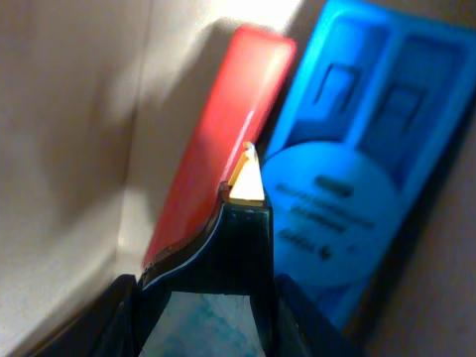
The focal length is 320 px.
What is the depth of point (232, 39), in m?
0.105
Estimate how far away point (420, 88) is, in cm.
9.7
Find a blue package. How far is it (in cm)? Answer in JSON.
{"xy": [392, 68], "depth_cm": 9.8}
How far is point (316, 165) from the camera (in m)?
0.110
